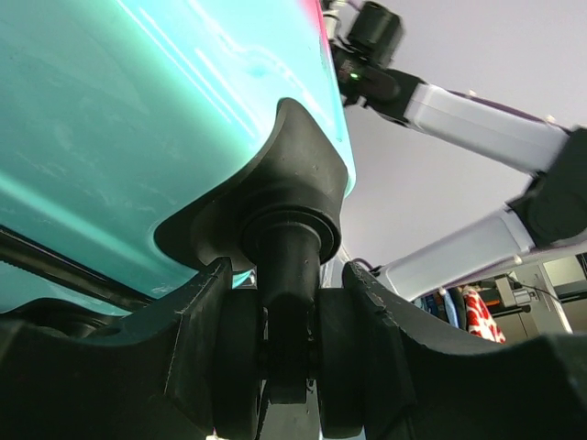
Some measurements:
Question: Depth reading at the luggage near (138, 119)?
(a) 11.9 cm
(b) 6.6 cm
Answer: (a)

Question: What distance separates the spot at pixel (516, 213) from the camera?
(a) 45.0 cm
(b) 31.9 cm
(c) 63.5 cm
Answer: (a)

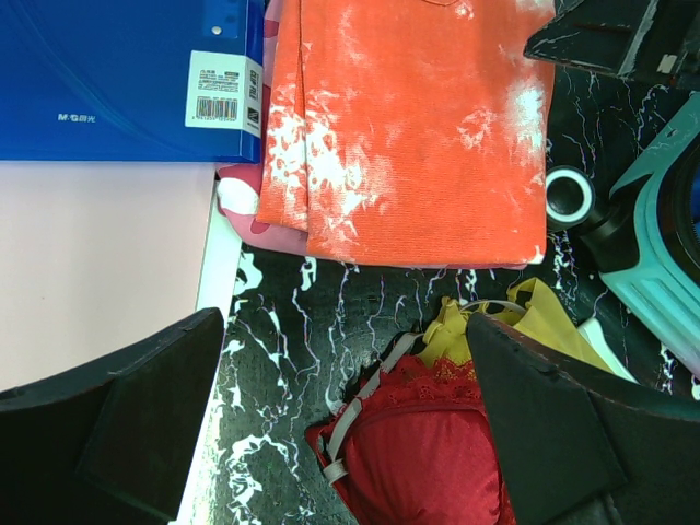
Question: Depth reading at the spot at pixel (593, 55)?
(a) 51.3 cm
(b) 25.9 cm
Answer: (b)

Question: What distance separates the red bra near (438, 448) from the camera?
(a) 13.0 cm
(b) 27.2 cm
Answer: (b)

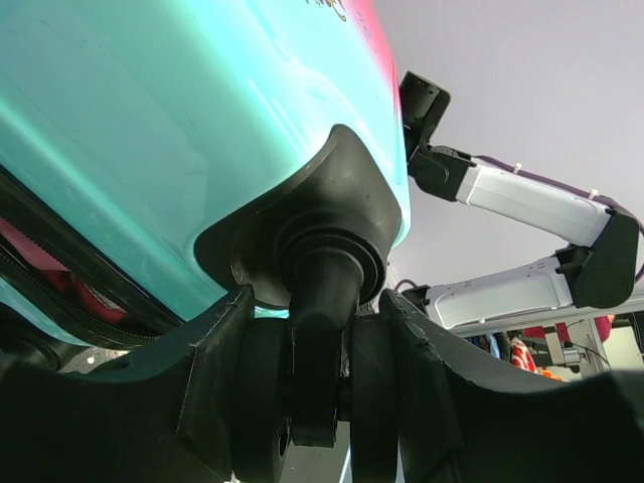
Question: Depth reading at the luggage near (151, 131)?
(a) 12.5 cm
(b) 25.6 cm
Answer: (a)

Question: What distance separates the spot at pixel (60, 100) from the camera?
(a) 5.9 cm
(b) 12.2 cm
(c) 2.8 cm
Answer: (b)

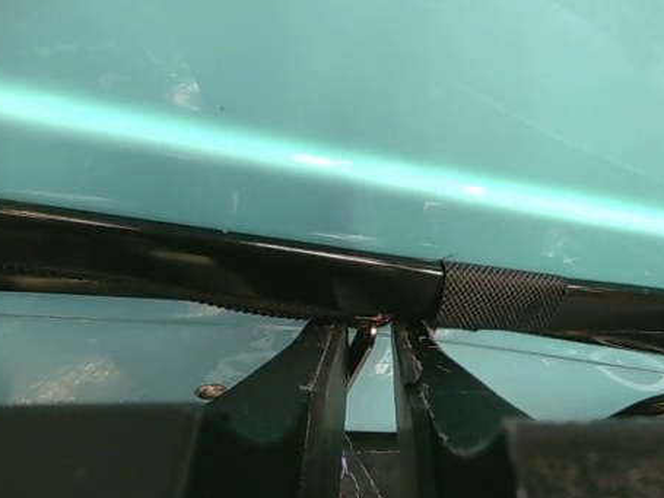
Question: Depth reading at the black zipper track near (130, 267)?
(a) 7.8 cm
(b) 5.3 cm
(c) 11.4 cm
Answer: (c)

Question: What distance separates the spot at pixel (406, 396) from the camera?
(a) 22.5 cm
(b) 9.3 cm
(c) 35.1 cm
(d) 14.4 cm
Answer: (b)

